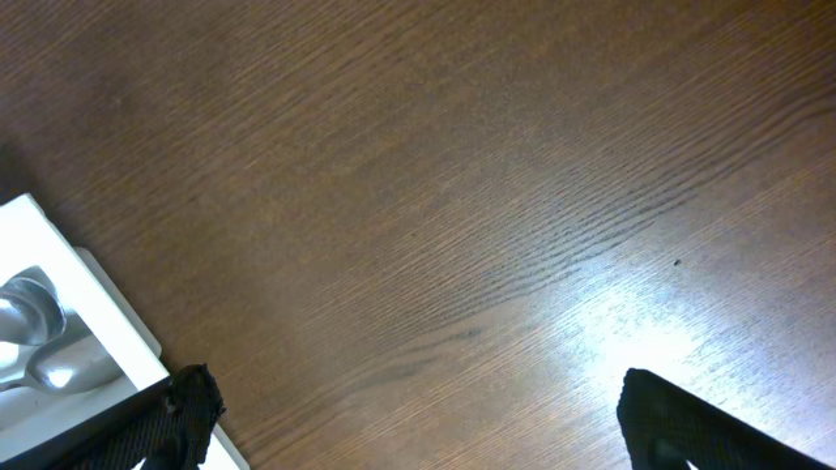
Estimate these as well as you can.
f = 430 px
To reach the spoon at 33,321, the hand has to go left.
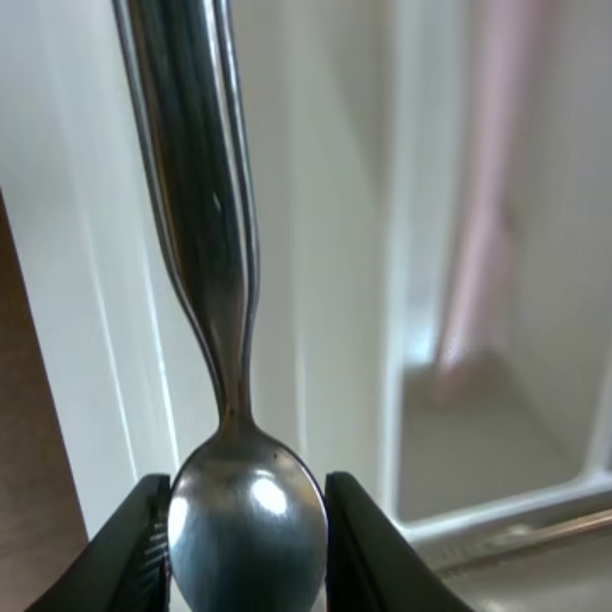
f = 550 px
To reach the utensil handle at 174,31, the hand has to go left.
